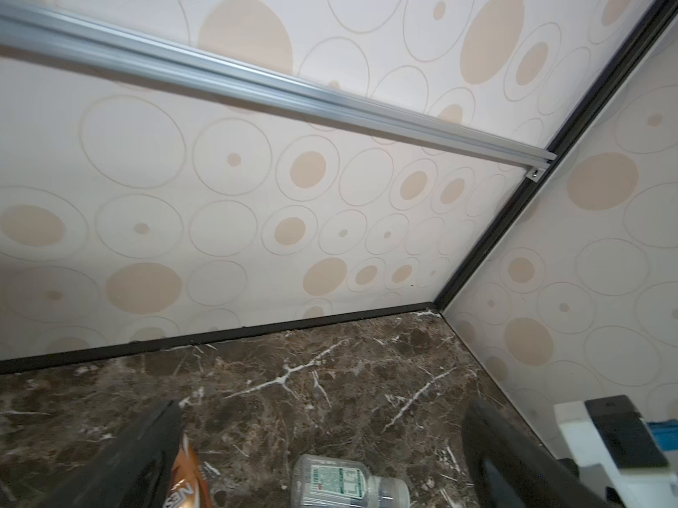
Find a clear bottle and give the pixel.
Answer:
[338, 481]

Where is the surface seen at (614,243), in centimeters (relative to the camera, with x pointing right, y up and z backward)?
(52.0, 1.9, -57.8)

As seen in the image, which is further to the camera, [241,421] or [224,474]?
[241,421]

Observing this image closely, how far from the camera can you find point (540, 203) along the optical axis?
2.219 ft

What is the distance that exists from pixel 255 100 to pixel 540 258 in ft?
2.244

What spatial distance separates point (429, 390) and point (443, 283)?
0.319m

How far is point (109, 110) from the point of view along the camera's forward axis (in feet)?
0.928

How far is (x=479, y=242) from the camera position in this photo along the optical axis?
2.547 ft

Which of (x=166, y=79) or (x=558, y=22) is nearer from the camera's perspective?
(x=166, y=79)

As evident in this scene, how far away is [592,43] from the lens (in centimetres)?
51.1

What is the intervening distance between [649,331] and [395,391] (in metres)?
0.458

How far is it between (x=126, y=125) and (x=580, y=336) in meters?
0.852

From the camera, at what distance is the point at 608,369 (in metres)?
0.589

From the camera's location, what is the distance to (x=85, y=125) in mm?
281

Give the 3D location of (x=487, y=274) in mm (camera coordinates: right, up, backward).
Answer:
(389, -50, -783)

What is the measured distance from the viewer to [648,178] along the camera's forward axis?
1.774 ft

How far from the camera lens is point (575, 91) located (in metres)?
0.572

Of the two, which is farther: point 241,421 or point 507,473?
point 241,421
